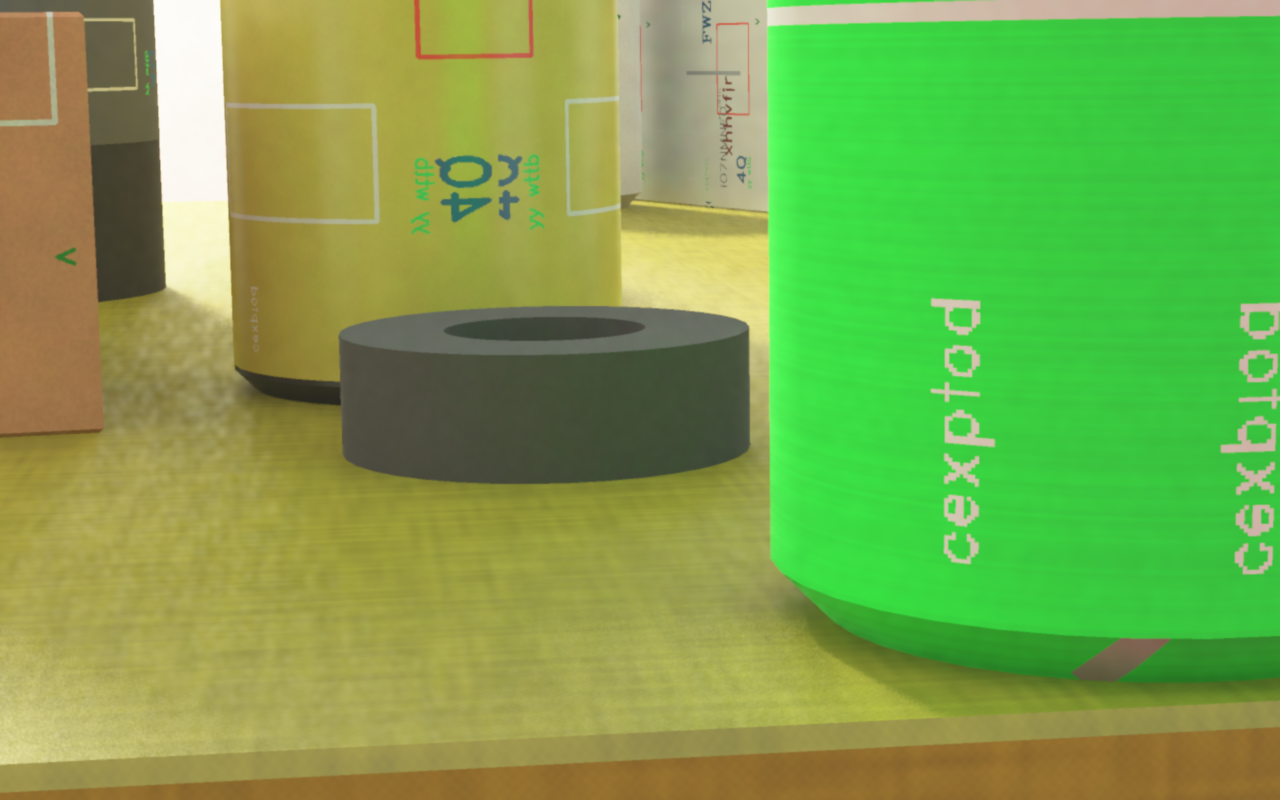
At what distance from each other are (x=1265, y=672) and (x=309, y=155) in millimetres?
228

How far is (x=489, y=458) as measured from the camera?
34.5cm

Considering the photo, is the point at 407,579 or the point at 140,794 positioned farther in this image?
the point at 407,579

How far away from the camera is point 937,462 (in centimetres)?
23.3

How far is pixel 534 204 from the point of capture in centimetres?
41.9

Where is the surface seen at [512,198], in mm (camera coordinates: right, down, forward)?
(-22, -35, 416)

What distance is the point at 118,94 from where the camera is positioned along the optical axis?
605 mm

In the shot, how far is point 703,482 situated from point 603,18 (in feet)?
0.39

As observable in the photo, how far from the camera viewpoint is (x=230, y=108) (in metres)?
0.43

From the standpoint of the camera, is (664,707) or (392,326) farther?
(392,326)

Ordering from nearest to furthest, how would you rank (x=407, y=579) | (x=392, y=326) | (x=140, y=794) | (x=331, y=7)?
1. (x=140, y=794)
2. (x=407, y=579)
3. (x=392, y=326)
4. (x=331, y=7)

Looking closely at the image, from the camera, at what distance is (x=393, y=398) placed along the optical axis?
13.84 inches

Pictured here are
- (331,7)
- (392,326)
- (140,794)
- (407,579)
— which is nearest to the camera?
(140,794)

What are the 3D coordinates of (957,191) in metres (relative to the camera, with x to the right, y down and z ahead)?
(0.031, -0.020, 0.228)

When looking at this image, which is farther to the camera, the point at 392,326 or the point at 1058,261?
the point at 392,326

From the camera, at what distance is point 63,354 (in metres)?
0.39

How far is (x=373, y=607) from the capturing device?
271 mm

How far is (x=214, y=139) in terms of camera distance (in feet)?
9.84

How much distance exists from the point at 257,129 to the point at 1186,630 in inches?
9.42

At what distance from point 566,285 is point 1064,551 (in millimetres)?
208

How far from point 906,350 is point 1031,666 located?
34mm

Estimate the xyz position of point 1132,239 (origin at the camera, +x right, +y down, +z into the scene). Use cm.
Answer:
(4.6, -1.5, 22.2)

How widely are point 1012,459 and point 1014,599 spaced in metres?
0.01
